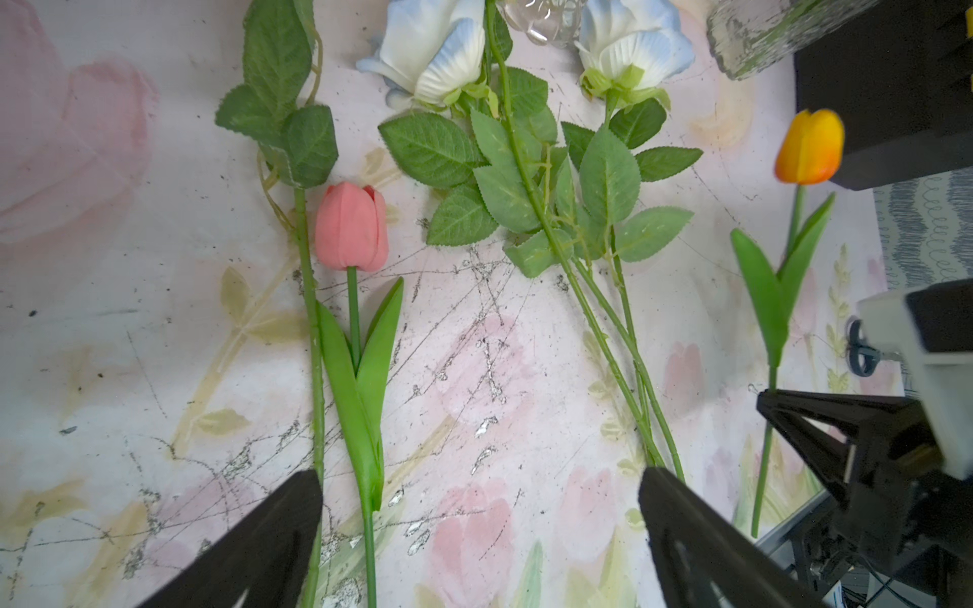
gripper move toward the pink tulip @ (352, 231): Left: 62 mm, up: 39 mm, forward: 101 mm
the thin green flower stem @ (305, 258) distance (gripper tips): 141 mm
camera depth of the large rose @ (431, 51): 176 mm
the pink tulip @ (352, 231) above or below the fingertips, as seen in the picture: Above
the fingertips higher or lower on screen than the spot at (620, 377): Lower
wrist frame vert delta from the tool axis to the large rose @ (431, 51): Up: 114 mm
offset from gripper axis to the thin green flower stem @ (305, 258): Left: 91 mm, up: 24 mm
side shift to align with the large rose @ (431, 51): Left: 25 mm
